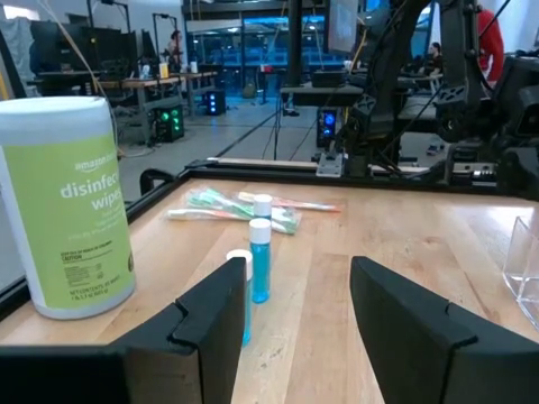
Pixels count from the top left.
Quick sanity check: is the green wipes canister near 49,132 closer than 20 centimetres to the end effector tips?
No.

